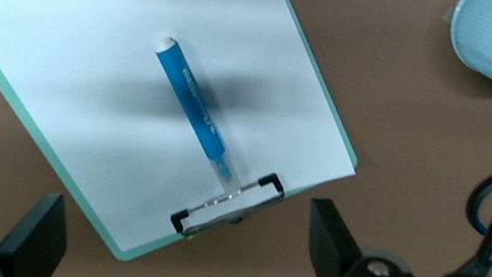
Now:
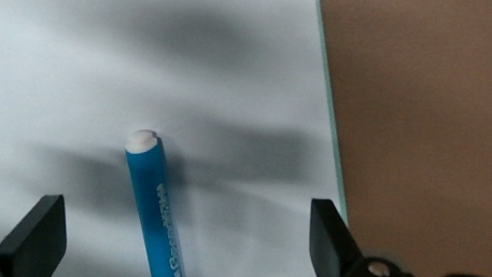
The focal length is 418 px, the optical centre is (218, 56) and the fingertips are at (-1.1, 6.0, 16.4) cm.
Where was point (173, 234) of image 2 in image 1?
[202, 99]
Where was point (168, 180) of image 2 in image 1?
[189, 64]
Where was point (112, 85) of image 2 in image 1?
[137, 16]
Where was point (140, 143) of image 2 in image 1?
[163, 45]
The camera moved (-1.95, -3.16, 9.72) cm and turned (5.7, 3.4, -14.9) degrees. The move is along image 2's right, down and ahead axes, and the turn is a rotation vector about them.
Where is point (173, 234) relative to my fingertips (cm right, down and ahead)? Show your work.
Match in image 1: (202, 99)
Lens distortion: small
With the camera's turn undone = (202, 99) rotated by (-5.7, -3.4, 14.9) degrees = (161, 132)
Shift in y = 132 − 234 = -102 px
Pixels from centre = 132 − 56 = 76 px
Depth = (focal length × move down − pixels from centre × move ahead) ÷ shift = (418 × (-3.16) − 76 × 9.72) ÷ (-102) = (-1320.88 − 738.72) ÷ (-102) = -2059.6 ÷ (-102) = 20.2 cm
Right of the camera = (x − centre x) × depth ÷ focal length = (173 − 218) × 20.2 ÷ 418 = -2.2 cm
Down from the camera = (y − centre y) × depth ÷ focal length = (234 − 56) × 20.2 ÷ 418 = 8.6 cm
From the fingertips = (right, down, depth) − fingertips = (-2.2, 8.6, 20.2) − (-1.1, 6.0, 16.4) = (-1.1, 2.6, 3.8) cm
Is that point where the fingertips would close? no
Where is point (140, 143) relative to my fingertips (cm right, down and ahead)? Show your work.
Match in image 1: (163, 45)
Lens distortion: small
With the camera's turn undone = (163, 45) rotated by (-5.7, -3.4, 14.9) degrees = (137, 69)
Shift in y = 69 − 143 = -74 px
Pixels from centre = 69 − 56 = 13 px
Depth = (focal length × move down − pixels from centre × move ahead) ÷ shift = (418 × (-3.16) − 13 × 9.72) ÷ (-74) = (-1320.88 − 126.36) ÷ (-74) = -1447.24 ÷ (-74) = 19.6 cm
Right of the camera = (x − centre x) × depth ÷ focal length = (140 − 218) × 19.6 ÷ 418 = -3.7 cm
Down from the camera = (y − centre y) × depth ÷ focal length = (143 − 56) × 19.6 ÷ 418 = 4.1 cm
From the fingertips = (right, down, depth) − fingertips = (-3.7, 4.1, 19.6) − (-1.1, 6.0, 16.4) = (-2.6, -1.9, 3.2) cm
Is that point where the fingertips would close? no
